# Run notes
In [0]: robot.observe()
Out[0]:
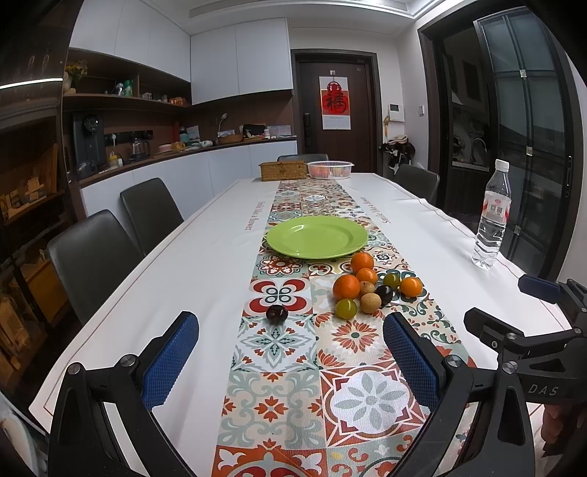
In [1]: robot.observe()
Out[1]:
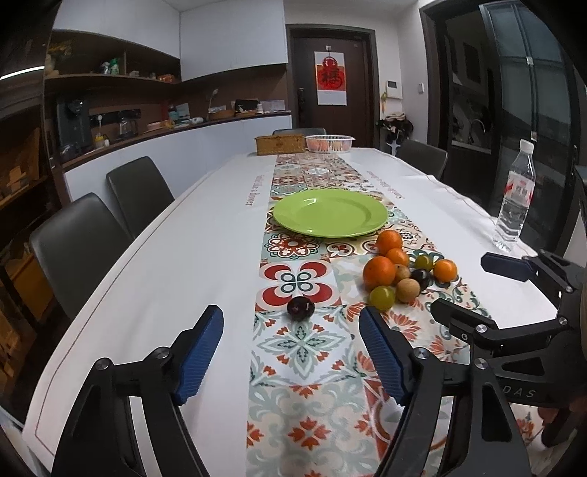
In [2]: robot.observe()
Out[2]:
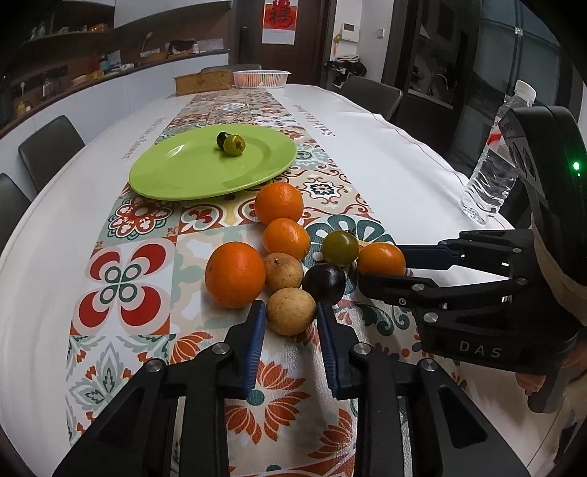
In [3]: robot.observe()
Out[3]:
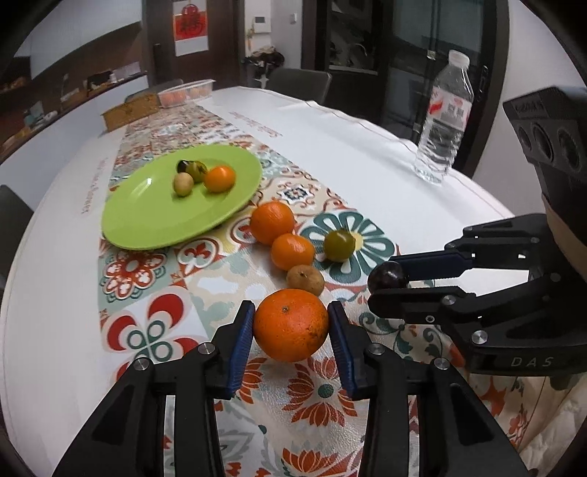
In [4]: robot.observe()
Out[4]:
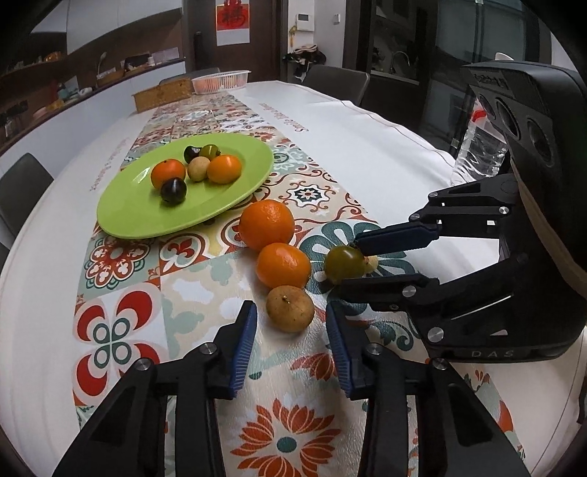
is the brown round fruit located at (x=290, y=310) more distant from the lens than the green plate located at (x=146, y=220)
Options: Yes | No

No

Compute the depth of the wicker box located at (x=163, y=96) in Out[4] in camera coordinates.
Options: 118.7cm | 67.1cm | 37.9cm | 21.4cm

67.1cm

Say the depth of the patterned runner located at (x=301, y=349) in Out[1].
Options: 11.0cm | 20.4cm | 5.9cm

20.4cm

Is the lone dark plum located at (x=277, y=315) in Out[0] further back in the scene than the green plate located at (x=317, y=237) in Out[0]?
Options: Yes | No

No

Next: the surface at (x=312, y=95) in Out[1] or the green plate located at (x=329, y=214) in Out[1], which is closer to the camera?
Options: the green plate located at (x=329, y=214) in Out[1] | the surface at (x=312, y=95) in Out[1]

the green plate located at (x=329, y=214) in Out[1]

